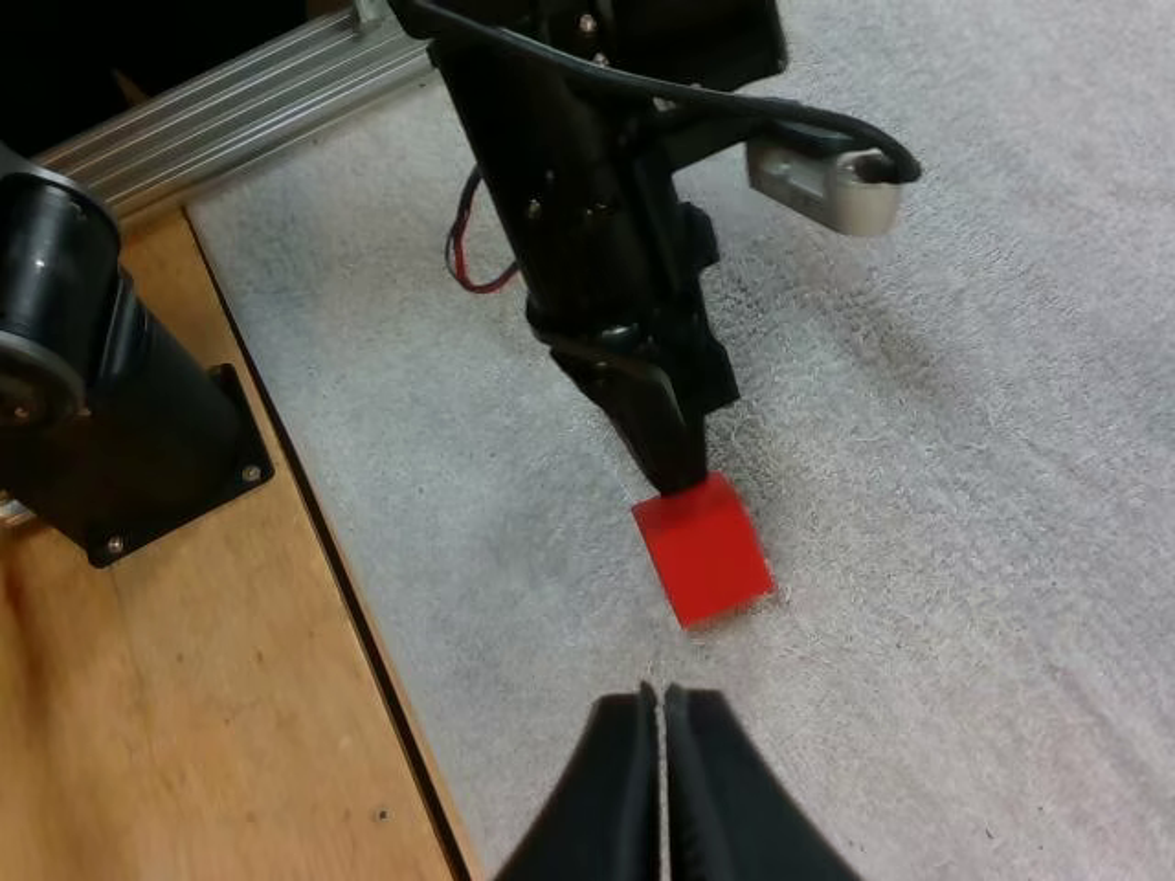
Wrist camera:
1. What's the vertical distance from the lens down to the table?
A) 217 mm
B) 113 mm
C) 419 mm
C) 419 mm
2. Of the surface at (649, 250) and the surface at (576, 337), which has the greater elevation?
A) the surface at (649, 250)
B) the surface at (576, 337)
A) the surface at (649, 250)
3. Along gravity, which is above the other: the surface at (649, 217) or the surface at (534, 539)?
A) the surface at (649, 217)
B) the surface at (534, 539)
A) the surface at (649, 217)
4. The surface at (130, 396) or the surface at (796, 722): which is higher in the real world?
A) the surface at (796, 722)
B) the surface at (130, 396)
B) the surface at (130, 396)
